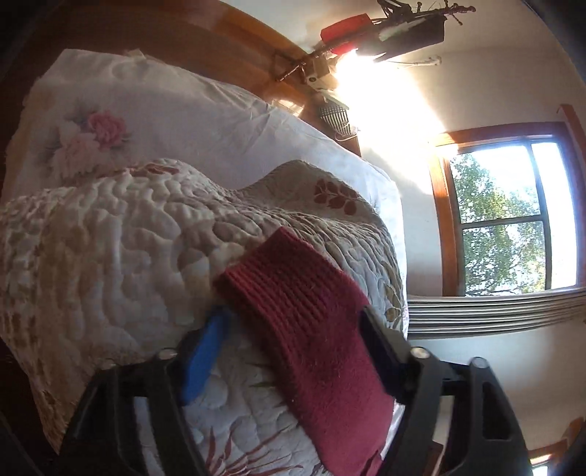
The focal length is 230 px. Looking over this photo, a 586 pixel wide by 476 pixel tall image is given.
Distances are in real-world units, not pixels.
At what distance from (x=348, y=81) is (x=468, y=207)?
1.675 metres

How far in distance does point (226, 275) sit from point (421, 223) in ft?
6.321

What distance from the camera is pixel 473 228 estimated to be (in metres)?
1.477

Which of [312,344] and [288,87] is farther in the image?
[288,87]

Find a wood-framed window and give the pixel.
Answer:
(505, 216)

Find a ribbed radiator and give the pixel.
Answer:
(494,311)

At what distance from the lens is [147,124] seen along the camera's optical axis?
0.236 metres

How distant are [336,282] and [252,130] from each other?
1.286 ft

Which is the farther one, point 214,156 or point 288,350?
point 214,156

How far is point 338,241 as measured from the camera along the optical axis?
0.614 ft

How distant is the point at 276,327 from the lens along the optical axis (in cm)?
10.3

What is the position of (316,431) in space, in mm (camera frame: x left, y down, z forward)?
(-13, 105, 98)

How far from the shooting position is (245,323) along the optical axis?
0.335 feet

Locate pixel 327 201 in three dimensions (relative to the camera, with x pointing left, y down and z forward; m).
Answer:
(-0.047, -0.066, 0.304)

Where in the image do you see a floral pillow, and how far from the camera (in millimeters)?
(146, 121), 235 millimeters

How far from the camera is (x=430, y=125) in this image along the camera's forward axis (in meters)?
1.510

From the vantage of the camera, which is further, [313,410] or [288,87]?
[288,87]

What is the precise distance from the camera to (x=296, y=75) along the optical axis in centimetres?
159.0

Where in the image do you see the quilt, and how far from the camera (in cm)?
(109, 249), 8.1 cm

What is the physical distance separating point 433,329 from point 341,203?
1741 mm

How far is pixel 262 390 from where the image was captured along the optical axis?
0.098m
